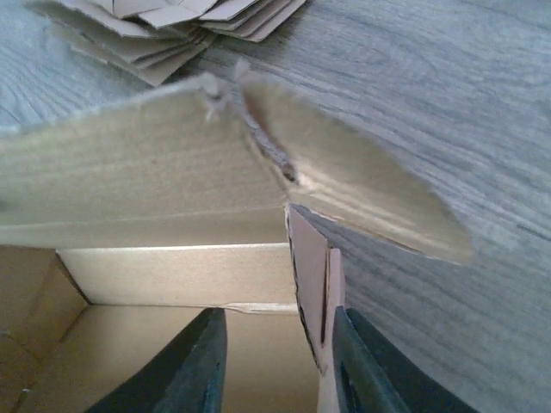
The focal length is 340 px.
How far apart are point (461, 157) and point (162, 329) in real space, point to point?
21.4 centimeters
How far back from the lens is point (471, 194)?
19.7 centimeters
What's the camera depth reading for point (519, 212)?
18.7 centimeters
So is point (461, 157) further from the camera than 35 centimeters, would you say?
no
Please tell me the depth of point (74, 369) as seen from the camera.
20.1 centimeters
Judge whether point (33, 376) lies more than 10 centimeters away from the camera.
yes
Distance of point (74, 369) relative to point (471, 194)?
26.0 centimeters
